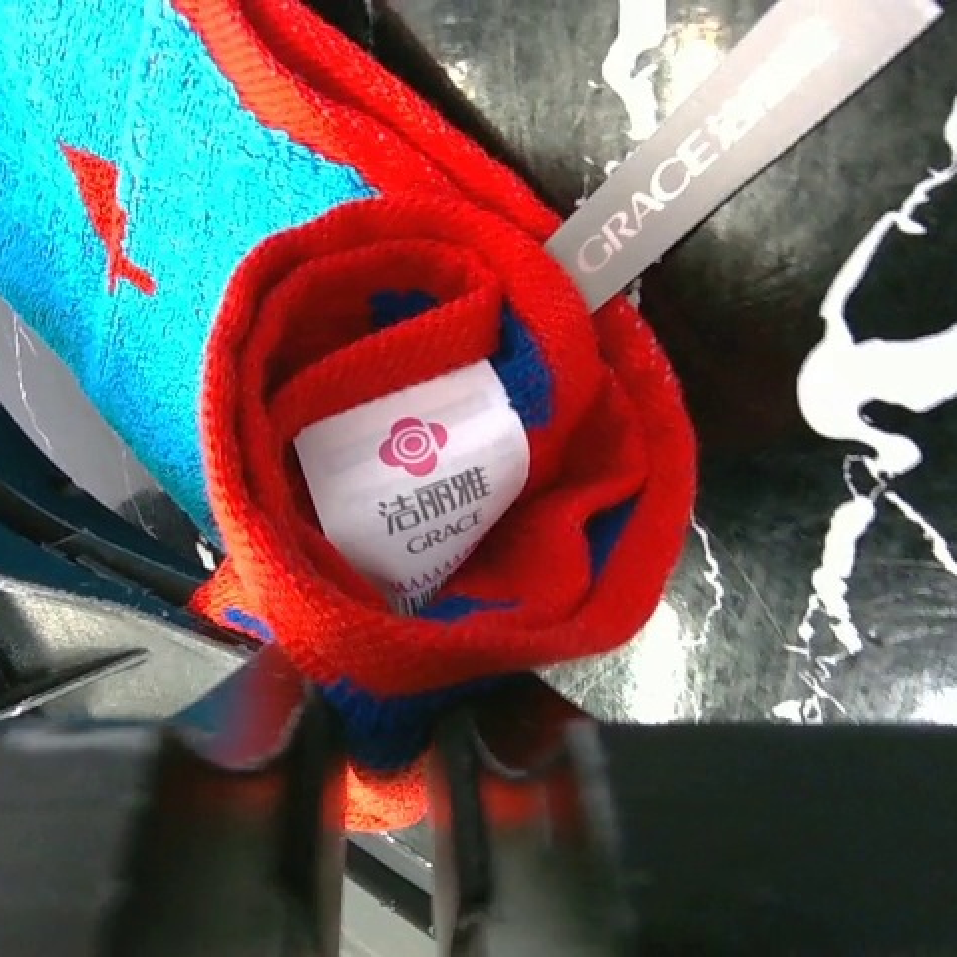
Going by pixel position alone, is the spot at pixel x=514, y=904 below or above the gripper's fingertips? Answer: below
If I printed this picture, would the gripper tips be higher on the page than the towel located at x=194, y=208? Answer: no
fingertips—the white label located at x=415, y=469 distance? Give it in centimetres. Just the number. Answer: 4.9
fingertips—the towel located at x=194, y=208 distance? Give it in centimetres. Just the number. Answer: 8.0
